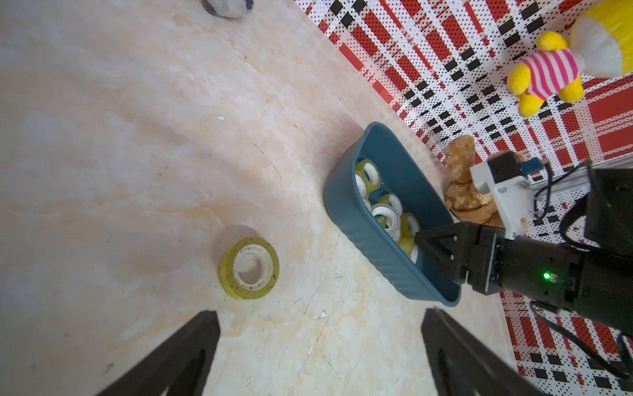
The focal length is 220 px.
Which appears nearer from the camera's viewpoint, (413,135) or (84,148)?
(84,148)

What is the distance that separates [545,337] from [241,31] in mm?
924

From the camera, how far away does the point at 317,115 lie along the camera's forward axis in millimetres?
342

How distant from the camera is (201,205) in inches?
7.58

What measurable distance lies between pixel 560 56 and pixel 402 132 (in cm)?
27.7

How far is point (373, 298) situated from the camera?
11.63 inches

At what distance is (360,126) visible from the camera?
0.418 metres

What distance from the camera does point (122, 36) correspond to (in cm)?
19.4

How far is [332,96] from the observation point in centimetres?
38.8

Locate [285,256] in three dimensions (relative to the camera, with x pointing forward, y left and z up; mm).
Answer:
(230, 34, -59)

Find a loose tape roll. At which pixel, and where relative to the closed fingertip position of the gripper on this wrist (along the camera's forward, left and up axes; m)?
(249, 266), offset (0.107, 0.063, -0.010)

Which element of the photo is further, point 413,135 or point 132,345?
point 413,135

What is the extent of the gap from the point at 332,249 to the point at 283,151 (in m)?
0.128

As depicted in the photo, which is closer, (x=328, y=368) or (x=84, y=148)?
(x=84, y=148)

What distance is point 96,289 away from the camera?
13.7 centimetres

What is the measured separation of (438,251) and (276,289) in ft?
0.701

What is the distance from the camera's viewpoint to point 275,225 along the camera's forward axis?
23.4cm

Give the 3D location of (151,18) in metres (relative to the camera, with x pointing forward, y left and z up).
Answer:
(0.217, 0.164, 0.162)

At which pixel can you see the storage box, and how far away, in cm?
(372, 242), 27.1 cm
